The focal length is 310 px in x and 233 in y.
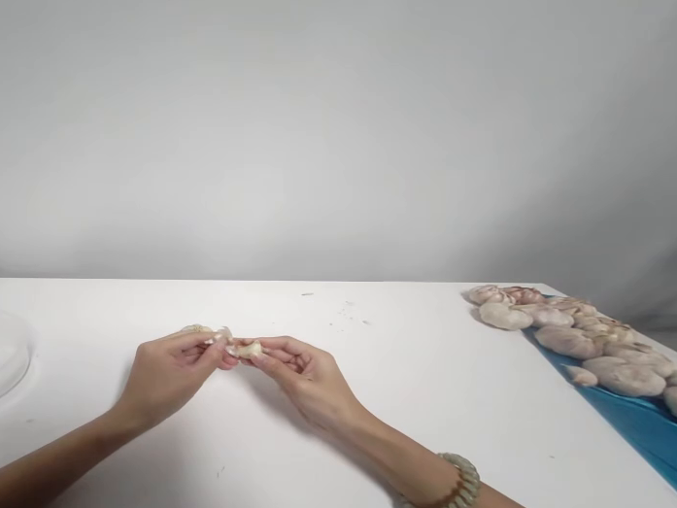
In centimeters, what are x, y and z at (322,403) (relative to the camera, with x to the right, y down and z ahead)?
(-1.2, 15.9, 24.7)

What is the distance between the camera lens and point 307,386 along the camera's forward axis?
0.830 feet

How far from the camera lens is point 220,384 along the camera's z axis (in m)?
0.301

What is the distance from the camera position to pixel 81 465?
15.9 centimetres

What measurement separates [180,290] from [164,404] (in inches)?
10.43

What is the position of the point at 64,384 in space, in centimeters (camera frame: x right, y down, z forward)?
(-27.0, 18.1, 23.0)

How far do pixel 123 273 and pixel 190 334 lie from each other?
0.344m

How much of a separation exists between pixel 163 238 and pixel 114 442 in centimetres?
47.1

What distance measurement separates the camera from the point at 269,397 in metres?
0.306

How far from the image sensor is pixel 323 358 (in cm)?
28.4

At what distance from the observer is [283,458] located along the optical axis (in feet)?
0.823

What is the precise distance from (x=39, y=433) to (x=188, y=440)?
13.6 centimetres

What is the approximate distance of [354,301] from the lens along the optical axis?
539 mm

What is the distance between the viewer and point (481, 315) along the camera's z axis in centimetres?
57.5

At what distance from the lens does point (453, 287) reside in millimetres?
656

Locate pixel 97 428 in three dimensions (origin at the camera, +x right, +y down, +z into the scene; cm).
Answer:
(-16.8, 17.2, 16.9)

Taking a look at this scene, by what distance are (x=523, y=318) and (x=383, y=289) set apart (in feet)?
0.599
